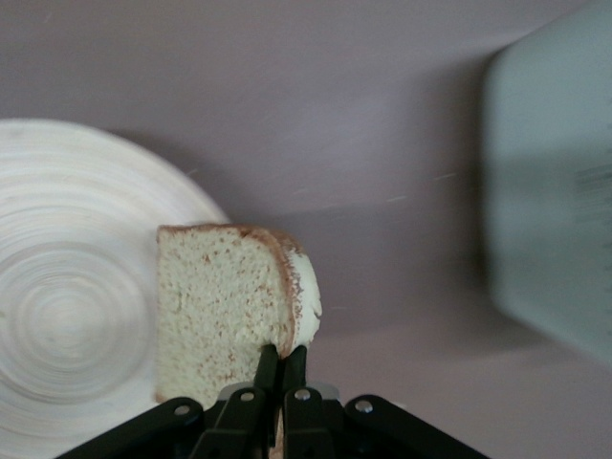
Depth-wise, of the bread at pixel (226,302) and the point at (322,79), the nearer is the bread at pixel (226,302).
The point at (275,122) has a depth from the camera of 299 mm.
The point at (596,444) appears at a camera distance of 385 mm.
In this photo, of the point at (588,415) and the point at (560,253), the more distant one is the point at (588,415).
From where the picture was taken, the point at (392,144) is about 313 mm away.
